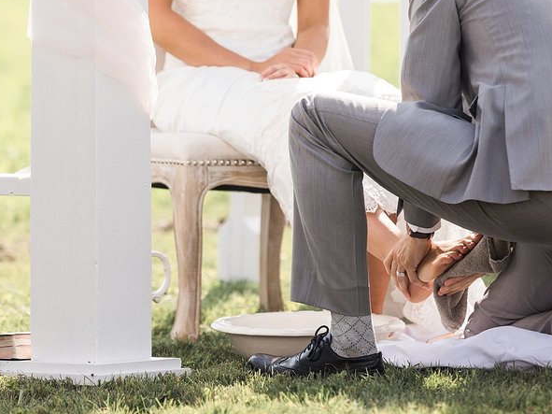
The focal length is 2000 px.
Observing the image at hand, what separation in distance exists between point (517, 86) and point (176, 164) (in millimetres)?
2373

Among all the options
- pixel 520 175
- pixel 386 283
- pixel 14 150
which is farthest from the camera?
pixel 14 150

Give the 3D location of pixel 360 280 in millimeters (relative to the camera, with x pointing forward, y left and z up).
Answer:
(4505, -192, -166)

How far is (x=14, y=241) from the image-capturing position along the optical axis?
13.6 meters

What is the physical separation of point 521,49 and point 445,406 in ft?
2.61

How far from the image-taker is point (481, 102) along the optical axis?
4017 millimetres

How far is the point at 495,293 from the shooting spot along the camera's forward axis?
5.16 meters

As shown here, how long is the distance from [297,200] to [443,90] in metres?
0.51

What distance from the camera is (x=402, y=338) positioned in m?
5.40

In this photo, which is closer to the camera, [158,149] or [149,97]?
[149,97]

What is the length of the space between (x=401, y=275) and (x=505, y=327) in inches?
11.6

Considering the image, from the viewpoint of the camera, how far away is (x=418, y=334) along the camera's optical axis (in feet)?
18.6

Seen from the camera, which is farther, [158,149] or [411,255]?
[158,149]

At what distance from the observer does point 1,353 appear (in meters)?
4.89

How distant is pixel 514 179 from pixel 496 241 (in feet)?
3.71

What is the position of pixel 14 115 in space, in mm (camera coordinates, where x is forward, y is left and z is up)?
(22062, 2896, 1014)

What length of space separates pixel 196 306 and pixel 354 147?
183cm

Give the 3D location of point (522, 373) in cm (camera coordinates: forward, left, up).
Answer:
(443, -55, -37)

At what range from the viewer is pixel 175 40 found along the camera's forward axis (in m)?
6.78

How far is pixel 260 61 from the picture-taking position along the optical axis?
22.9 ft

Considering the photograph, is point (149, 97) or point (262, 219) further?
point (262, 219)

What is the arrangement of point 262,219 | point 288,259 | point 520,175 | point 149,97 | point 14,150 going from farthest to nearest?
point 14,150
point 288,259
point 262,219
point 149,97
point 520,175

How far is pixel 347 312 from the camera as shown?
450 cm
